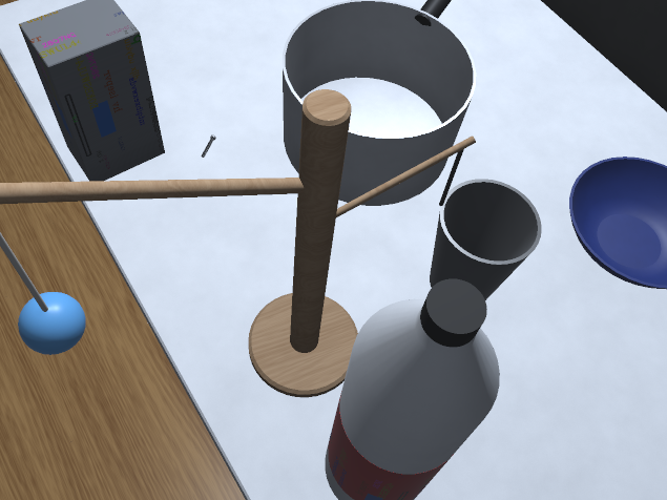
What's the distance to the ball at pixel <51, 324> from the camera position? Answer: In camera coordinates, the ball at pixel <51, 324> has a depth of 41.1cm.
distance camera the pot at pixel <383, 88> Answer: The z-distance from the camera to the pot at pixel <383, 88> is 82.7cm.
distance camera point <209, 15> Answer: Point <209, 15> is at a depth of 87.7cm.
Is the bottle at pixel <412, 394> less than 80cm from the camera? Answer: Yes.
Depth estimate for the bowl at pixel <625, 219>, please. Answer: The depth of the bowl at pixel <625, 219> is 75.1cm.
